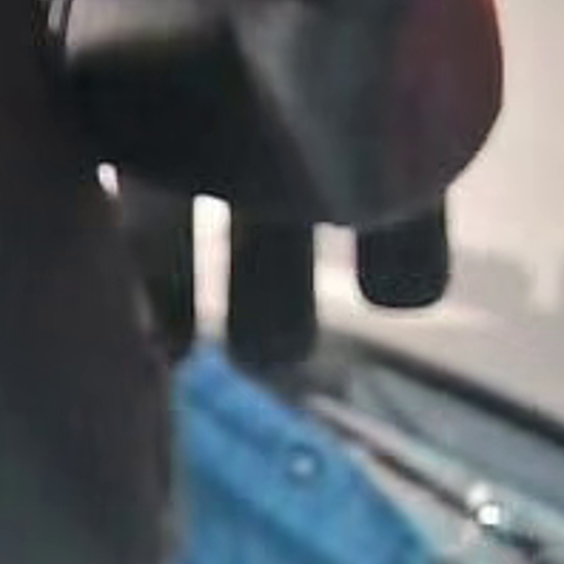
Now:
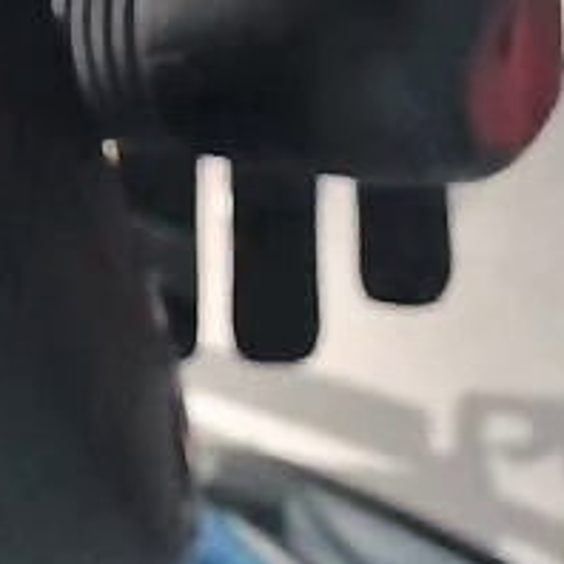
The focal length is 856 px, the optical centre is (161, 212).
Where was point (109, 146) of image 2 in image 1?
on the gripper
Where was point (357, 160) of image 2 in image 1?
on the gripper
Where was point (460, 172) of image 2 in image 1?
on the gripper
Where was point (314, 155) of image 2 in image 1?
on the gripper
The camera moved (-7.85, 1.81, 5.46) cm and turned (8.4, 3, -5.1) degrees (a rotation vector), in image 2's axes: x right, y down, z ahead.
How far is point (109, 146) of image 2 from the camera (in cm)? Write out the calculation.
Match in image 1: it moves with the camera, so can't triangulate
Depth by eye: about 8.8 cm
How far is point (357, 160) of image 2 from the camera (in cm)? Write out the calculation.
Match in image 1: it moves with the camera, so can't triangulate
Depth by eye: about 8.6 cm
